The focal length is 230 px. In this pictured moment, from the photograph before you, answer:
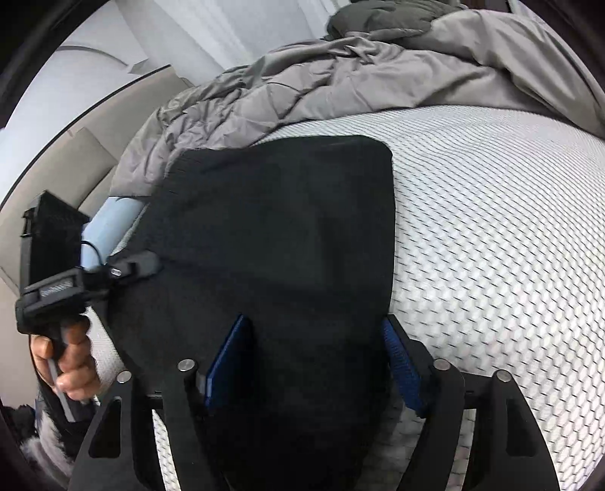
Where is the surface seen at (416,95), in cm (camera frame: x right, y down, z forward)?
(19.4, -28.7, 31.2)

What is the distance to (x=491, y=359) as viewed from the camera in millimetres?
102

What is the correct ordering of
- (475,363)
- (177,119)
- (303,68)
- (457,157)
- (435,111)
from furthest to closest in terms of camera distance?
(177,119), (303,68), (435,111), (457,157), (475,363)

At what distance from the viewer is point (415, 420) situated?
98 mm

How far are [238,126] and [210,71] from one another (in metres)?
1.408

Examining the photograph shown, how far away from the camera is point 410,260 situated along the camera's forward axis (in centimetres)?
16.8

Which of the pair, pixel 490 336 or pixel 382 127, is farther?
pixel 382 127

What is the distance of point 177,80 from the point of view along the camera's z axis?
1.197m

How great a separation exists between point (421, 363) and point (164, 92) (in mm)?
1921

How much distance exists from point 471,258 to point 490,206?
0.221ft

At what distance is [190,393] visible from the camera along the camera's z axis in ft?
0.200

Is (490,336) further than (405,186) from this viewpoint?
No

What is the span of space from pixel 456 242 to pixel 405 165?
125 mm

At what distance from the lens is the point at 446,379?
6.1 centimetres

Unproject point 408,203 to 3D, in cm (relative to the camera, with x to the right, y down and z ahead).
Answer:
(9.6, -4.9, 20.4)

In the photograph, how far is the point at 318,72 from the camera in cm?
41.8

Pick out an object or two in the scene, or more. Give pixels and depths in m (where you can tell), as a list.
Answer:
- crumpled grey quilted duvet (340, 76): 0.403 m
- white honeycomb-textured mattress (511, 227)

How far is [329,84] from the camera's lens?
0.426 m
